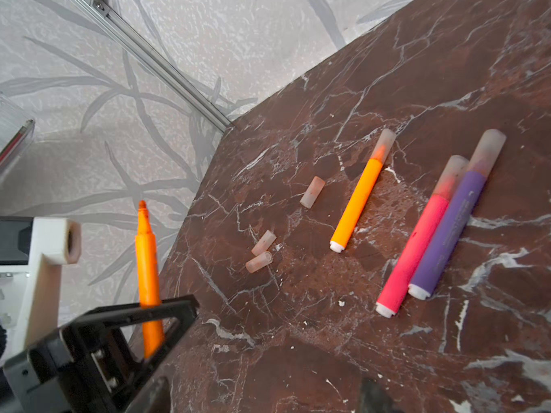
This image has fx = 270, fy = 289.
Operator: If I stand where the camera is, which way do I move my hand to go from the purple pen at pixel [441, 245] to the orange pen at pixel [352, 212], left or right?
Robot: Left
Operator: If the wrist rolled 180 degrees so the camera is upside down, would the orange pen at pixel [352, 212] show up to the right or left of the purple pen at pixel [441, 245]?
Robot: Right
